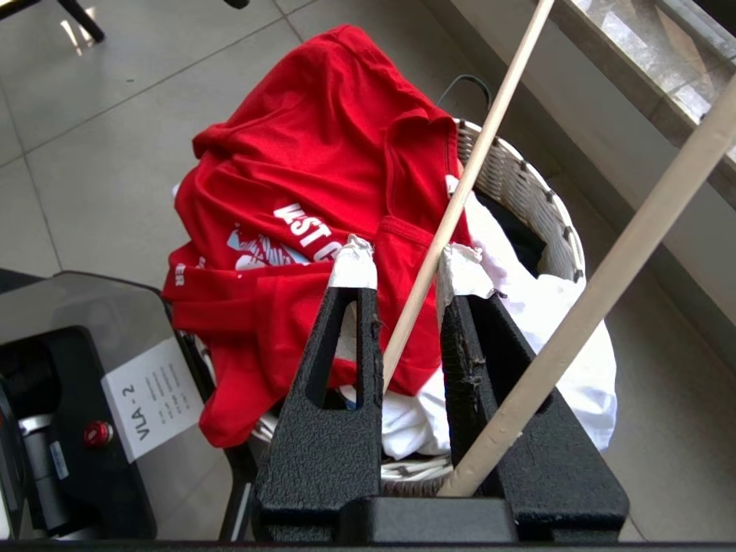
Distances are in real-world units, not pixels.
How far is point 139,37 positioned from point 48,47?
0.227 m

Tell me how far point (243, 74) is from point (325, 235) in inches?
28.98

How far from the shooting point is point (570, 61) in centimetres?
67.9

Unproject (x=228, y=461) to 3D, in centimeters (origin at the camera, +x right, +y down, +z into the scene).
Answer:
(-14.2, 18.9, 50.8)

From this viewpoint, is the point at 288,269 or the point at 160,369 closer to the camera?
the point at 288,269

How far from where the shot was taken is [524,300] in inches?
16.20

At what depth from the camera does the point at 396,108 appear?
1.639 ft

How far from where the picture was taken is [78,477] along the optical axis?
20.98 inches

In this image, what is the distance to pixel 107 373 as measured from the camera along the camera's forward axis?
560 millimetres

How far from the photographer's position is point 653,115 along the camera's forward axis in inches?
22.95

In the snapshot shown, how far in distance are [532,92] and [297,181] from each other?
529mm

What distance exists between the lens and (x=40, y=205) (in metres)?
0.978

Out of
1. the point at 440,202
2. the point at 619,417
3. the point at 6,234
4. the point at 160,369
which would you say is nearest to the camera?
the point at 440,202

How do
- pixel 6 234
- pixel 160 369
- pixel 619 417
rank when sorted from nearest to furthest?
pixel 160 369 < pixel 619 417 < pixel 6 234

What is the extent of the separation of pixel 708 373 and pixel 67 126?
125.0 centimetres

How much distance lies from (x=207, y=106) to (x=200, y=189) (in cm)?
61.5

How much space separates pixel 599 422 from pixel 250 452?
33.5 cm

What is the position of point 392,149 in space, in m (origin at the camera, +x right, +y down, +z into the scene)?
(0.024, -0.124, 0.487)

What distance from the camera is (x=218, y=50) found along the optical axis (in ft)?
3.437

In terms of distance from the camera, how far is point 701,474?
67.3 centimetres

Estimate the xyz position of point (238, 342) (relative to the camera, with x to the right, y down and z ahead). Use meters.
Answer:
(-0.111, 0.056, 0.426)

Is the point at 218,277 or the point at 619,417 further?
the point at 619,417

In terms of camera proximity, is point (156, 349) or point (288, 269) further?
point (156, 349)
